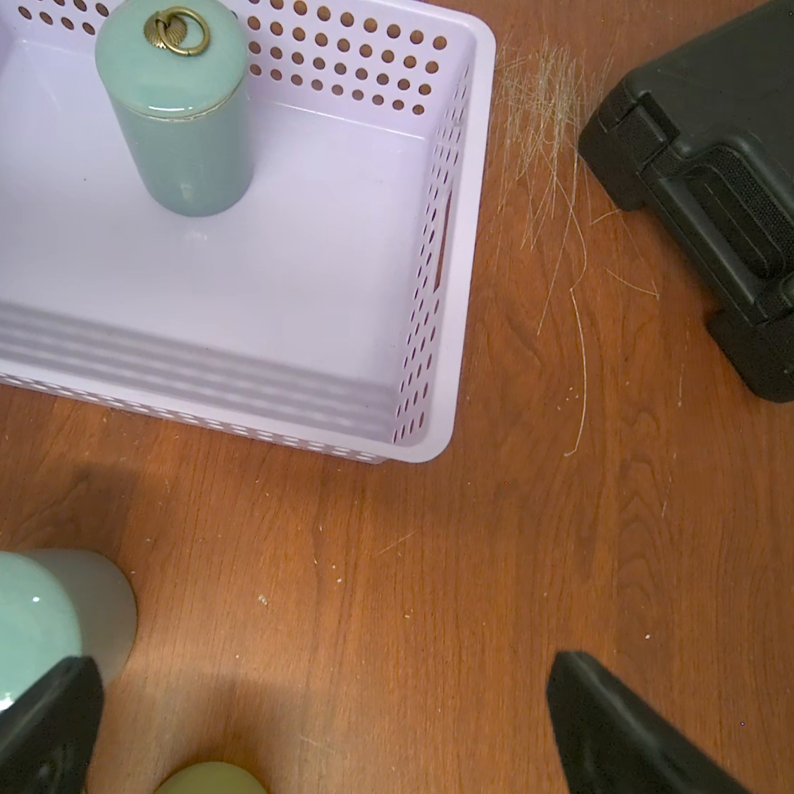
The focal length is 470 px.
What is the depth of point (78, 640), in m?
0.19
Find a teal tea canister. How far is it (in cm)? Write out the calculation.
Pixel: (169, 50)
Edges: (115, 110), (249, 102)
Size in the image = √((249 − 115)² + (110 − 102)²) = 134 px
Actual size ≈ 7.1 cm
Distance from the camera = focal length × actual size ÷ size in the image = 470 × 7.1 ÷ 134 = 24.9 cm
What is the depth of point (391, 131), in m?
0.35
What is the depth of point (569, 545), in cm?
29.9
